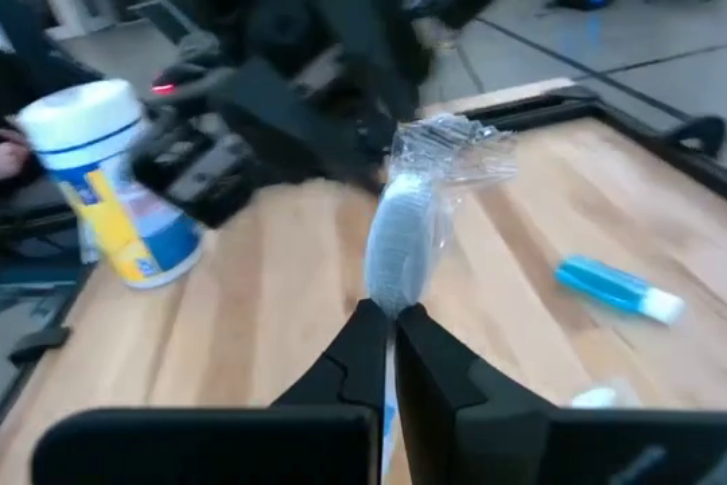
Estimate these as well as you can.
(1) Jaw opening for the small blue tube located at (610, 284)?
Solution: About 3.0 cm.
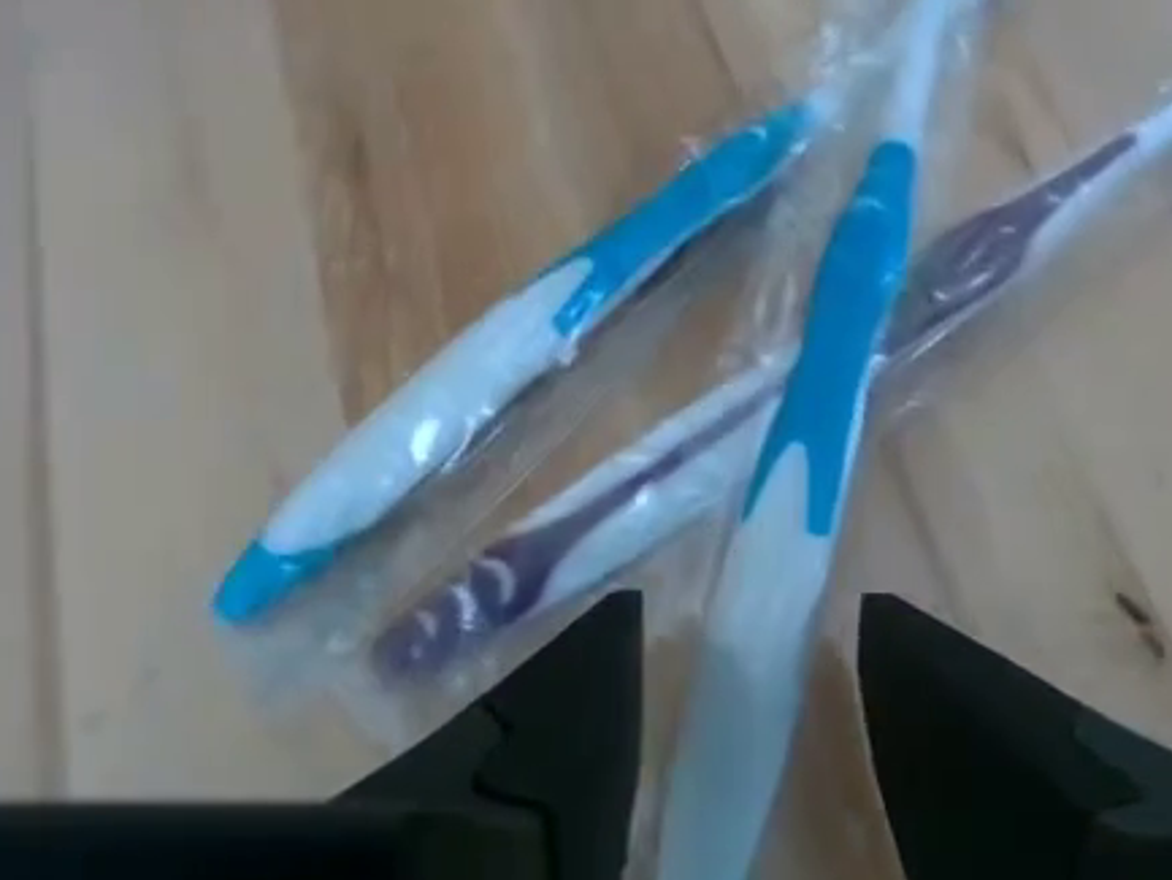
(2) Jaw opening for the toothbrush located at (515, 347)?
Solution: About 1.3 cm.
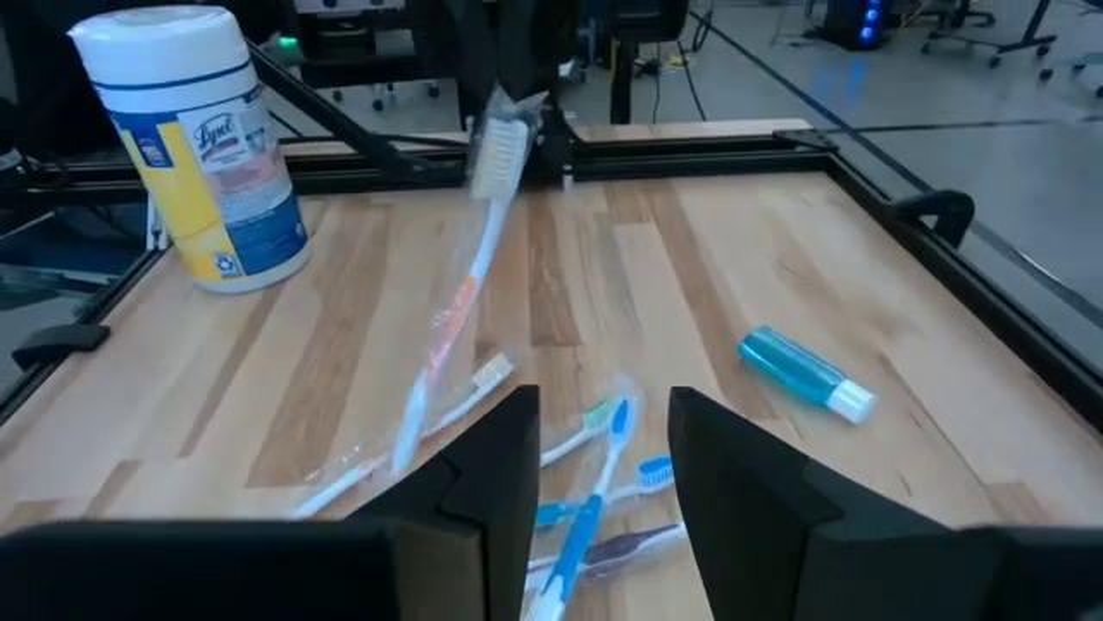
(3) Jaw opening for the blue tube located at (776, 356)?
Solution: About 3.1 cm.
